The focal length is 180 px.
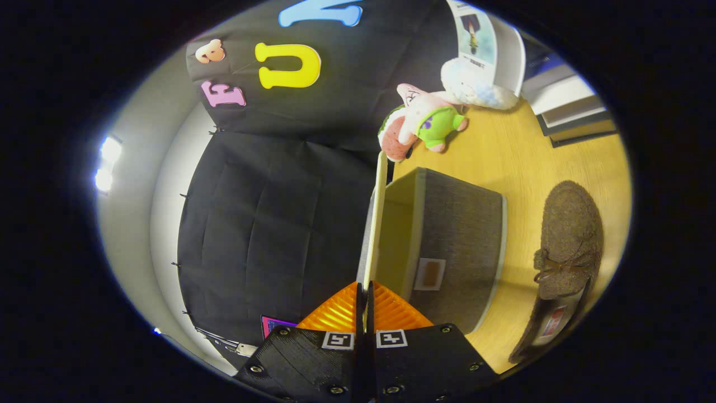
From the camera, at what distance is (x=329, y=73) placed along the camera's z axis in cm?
51.4

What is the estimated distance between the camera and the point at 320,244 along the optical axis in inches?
40.90

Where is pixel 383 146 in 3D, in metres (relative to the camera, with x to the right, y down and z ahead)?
(0.074, -0.266, 0.652)

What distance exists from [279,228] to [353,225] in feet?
1.485

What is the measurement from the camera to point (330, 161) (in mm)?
1142

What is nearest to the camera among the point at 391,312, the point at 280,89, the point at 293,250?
the point at 391,312

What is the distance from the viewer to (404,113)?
0.473 metres

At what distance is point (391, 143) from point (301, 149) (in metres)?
0.765

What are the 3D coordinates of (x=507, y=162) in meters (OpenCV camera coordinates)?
(0.241, -0.090, 0.230)

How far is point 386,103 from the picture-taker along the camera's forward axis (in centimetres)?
63.8

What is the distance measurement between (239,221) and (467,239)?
1.221m

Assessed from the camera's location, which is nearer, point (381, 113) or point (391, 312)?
point (391, 312)

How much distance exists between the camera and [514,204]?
21.2 centimetres

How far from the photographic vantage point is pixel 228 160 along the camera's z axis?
107.2cm

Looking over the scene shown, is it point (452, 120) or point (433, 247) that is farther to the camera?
point (452, 120)

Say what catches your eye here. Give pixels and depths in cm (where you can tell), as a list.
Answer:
- storage box (459, 247): 18.4 cm
- light wooden table (520, 163)

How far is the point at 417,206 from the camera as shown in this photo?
0.597ft

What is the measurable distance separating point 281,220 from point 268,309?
2.215 ft
